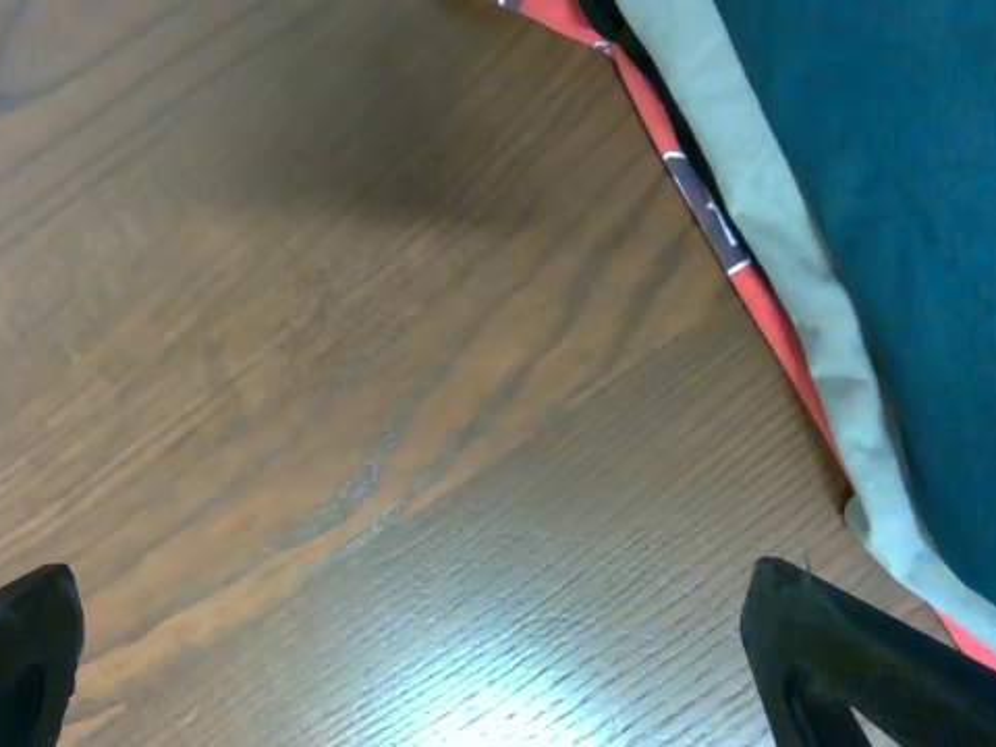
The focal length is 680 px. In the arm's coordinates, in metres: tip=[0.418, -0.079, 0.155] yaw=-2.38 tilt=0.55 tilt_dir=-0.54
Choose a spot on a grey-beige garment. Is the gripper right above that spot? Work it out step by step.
Grey-beige garment: at (891, 526)
Where the gripper would land: (477, 503)
Gap right in the image ≈ 0.133 m
Gap up in the image ≈ -0.002 m
Image right, in the arm's axes = (cos(yaw), sin(yaw)) = (cos(-2.38), sin(-2.38)) = (-0.724, -0.690)
Image up, in the arm's axes = (-sin(yaw), cos(yaw)) = (0.690, -0.724)
Move = gap right × image right + gap up × image up = 0.133 × (-0.724, -0.690) + (-0.002) × (0.690, -0.724) = (-0.098, -0.090) m
Target = tip + move = (0.418, -0.079) + (-0.098, -0.090) = (0.320, -0.169) m
Distance to move = √((-0.098)² + (-0.090)²) = 0.133 m
Lined up (within 0.02 m)? 0.133 ≥ 0.02, so no
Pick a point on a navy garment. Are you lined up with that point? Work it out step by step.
Navy garment: at (918, 92)
Where the gripper would land: (477, 503)
Gap right in the image ≈ 0.130 m
Gap up in the image ≈ 0.123 m
Image right, in the arm's axes = (cos(yaw), sin(yaw)) = (cos(-2.38), sin(-2.38)) = (-0.724, -0.690)
Image up, in the arm's axes = (-sin(yaw), cos(yaw)) = (0.690, -0.724)
Move = gap right × image right + gap up × image up = 0.130 × (-0.724, -0.690) + 0.123 × (0.690, -0.724) = (-0.009, -0.179) m
Target = tip + move = (0.418, -0.079) + (-0.009, -0.179) = (0.409, -0.258) m
Distance to move = √((-0.009)² + (-0.179)²) = 0.179 m
Lined up (within 0.02 m)? 0.179 ≥ 0.02, so no
